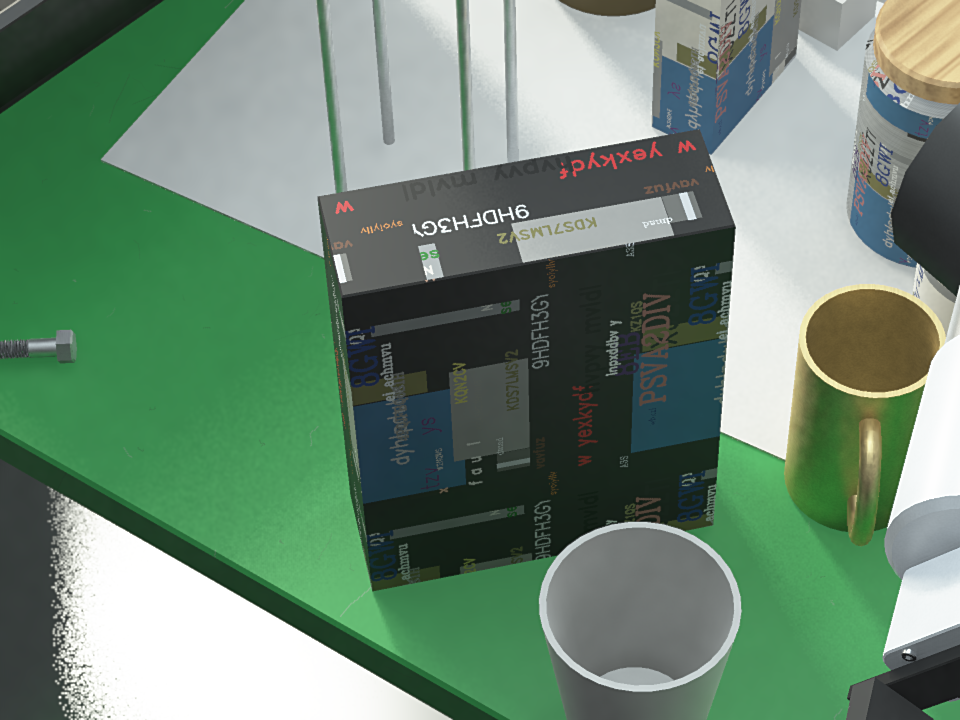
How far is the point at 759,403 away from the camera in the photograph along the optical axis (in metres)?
1.304

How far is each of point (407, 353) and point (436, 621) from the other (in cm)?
17.5

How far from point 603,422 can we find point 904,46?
0.816 feet

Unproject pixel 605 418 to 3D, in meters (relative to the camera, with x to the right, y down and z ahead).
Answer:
(0.056, 0.026, 1.175)

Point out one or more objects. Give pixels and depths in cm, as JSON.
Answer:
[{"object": "box", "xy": [529, 353], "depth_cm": 112.7}]

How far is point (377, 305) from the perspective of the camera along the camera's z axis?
1.081m

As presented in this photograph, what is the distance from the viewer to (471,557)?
48.72 inches

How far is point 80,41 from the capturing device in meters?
1.426

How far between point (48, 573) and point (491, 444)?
1.040 metres

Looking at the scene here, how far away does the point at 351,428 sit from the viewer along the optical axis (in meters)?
1.168

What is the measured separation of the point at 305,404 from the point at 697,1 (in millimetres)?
284

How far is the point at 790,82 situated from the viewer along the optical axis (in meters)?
1.442

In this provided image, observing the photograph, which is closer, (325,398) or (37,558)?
(325,398)

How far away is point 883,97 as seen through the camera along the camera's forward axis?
1276 millimetres

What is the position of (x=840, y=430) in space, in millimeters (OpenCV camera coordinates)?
(164, 32, 1197)

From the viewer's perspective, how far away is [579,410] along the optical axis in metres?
1.166

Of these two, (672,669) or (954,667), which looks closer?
(954,667)
